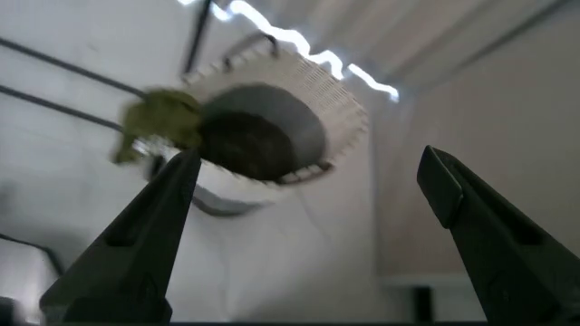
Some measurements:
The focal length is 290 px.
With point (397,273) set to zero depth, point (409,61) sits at 26.6cm.
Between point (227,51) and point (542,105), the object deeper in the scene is point (227,51).
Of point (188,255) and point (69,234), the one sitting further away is point (188,255).
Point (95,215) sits 81.7cm from the camera.
